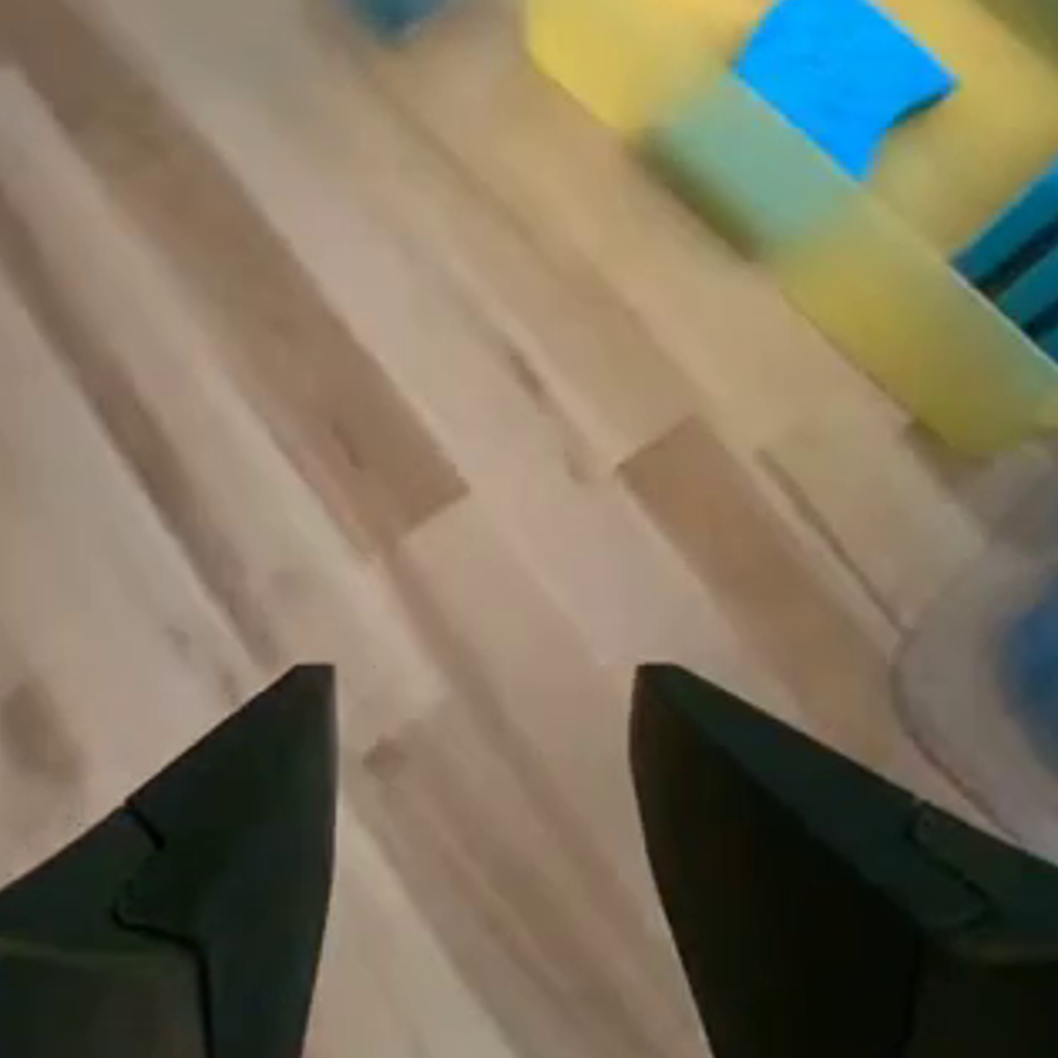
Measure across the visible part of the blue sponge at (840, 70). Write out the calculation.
Actual size: about 6.2 cm
Edges: (774, 11), (897, 120)
Apparent size = sqrt((897 - 774)^2 + (120 - 11)^2) = 164 px
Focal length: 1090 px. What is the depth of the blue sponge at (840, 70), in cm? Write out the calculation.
Distance from the camera = focal length * actual size / apparent size = 1090 * 6.2 / 164 = 41.2 cm
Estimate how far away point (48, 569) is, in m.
0.34
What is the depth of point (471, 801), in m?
0.32
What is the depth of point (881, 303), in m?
0.35
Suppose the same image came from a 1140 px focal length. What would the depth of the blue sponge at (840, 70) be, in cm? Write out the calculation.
Distance from the camera = focal length * actual size / apparent size = 1140 * 6.2 / 164 = 43.1 cm
